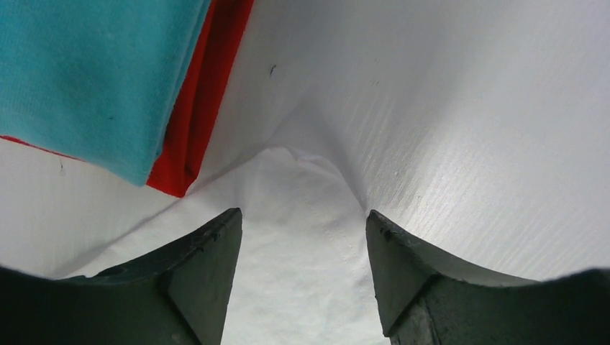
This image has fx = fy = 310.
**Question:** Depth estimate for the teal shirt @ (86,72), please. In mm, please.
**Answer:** about 84 mm

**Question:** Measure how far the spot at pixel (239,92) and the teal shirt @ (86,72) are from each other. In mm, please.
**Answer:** about 59 mm

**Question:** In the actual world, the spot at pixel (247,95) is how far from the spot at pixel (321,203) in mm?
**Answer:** about 63 mm

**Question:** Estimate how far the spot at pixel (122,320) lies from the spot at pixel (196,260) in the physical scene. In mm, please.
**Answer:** about 33 mm

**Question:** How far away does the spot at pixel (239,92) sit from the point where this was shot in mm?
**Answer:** about 133 mm

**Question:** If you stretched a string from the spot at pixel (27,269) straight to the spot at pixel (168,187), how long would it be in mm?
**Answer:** about 126 mm

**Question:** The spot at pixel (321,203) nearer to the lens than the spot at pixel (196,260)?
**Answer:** no

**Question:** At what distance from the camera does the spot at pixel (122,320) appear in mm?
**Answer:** about 56 mm

